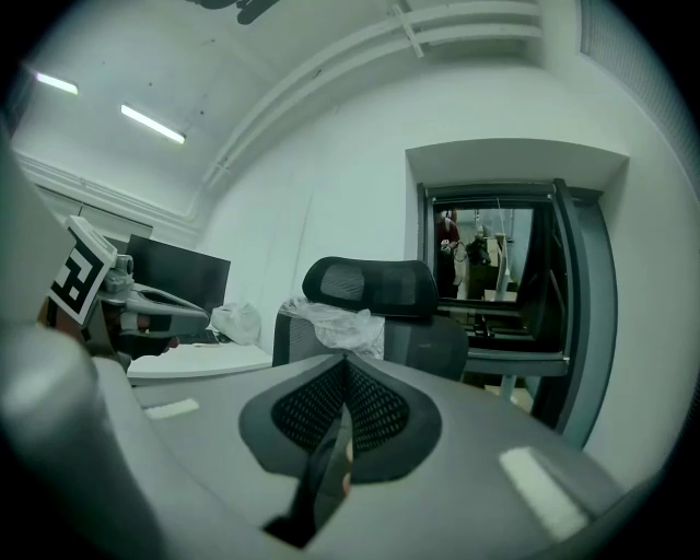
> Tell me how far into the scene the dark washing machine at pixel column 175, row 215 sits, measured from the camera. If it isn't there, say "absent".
absent
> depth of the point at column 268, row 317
about 93 cm
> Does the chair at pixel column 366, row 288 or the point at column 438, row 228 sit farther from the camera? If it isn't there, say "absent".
the point at column 438, row 228
